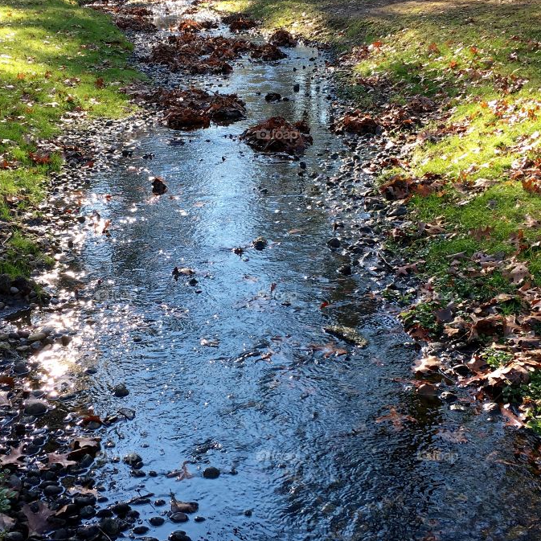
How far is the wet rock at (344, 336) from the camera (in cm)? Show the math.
Edge pixels: (325, 326), (367, 344)
Physical size ≈ 38.5 cm
Apparent size = √((367 − 325)² + (344 − 326)²) = 46 px
Focal length ≈ 670 px
Distance = focal length × physical size ÷ apparent size = 670 × 38.5 ÷ 46 = 560.8 cm
